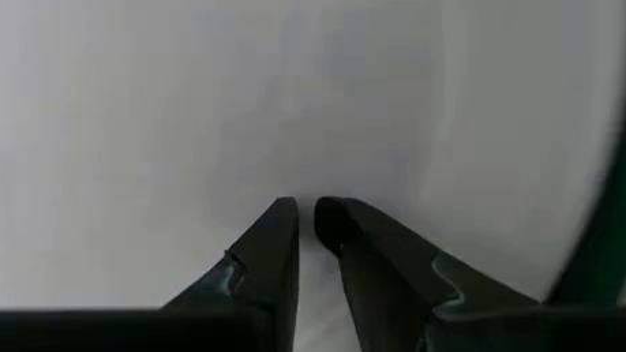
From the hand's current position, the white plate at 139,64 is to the left.
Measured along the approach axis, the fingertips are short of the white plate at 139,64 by 1.8 cm.
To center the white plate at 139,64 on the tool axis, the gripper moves 4.6 cm left and 3.4 cm up.
